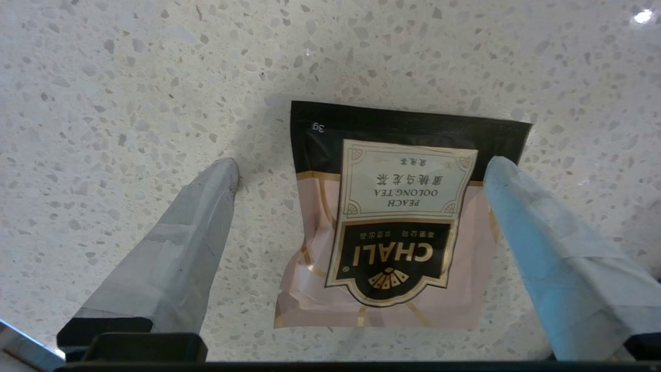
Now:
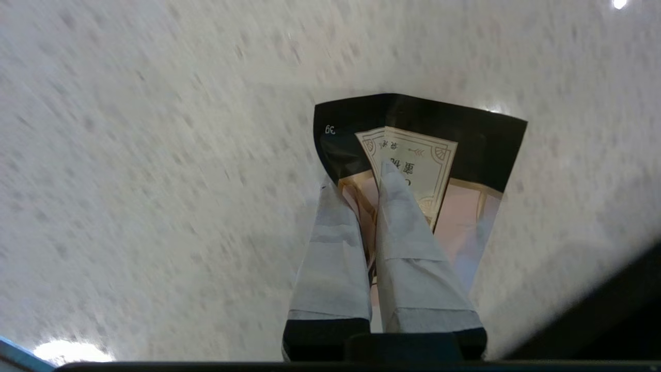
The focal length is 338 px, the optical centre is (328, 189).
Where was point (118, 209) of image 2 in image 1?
[143, 223]
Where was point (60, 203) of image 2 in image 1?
[84, 214]
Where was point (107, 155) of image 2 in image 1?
[133, 166]
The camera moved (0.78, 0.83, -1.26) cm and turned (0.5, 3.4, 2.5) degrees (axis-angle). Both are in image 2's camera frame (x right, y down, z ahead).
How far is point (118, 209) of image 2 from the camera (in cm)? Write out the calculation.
Match in image 1: (143, 223)
Lens distortion: small
With the camera's turn undone = (143, 223) rotated by (-0.5, -3.4, -2.5) degrees = (118, 236)
Shift in y = 236 - 209 = 27 px
Pixels from centre = 236 - 189 = 47 px
Depth = (focal length * move down - pixels from centre * move ahead) / shift = (338 * 0.83 - 47 * (-1.26)) / 27 = (280.54 - (-59.22)) / 27 = 339.76 / 27 = 12.6 cm
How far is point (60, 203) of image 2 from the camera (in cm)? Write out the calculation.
Match in image 1: (84, 214)
Lens distortion: small
With the camera's turn undone = (84, 214) rotated by (-0.5, -3.4, -2.5) degrees = (53, 230)
Shift in y = 230 - 203 = 27 px
Pixels from centre = 230 - 189 = 41 px
Depth = (focal length * move down - pixels from centre * move ahead) / shift = (338 * 0.83 - 41 * (-1.26)) / 27 = (280.54 - (-51.66)) / 27 = 332.2 / 27 = 12.3 cm
